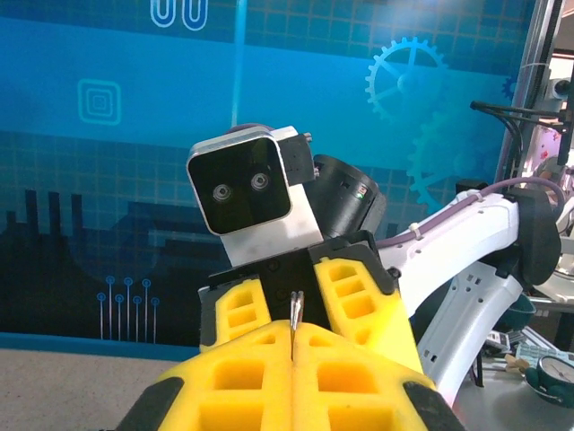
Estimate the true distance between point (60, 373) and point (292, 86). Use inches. Close to 25.7 inches.
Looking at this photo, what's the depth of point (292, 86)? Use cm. The camera is 62.5 centimetres from point (292, 86).
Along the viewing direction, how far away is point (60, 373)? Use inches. 23.9 inches from the camera.
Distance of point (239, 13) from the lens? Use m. Estimated at 0.593 metres.
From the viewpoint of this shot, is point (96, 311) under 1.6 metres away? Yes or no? yes
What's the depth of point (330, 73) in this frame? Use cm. It's about 62.1 centimetres away.
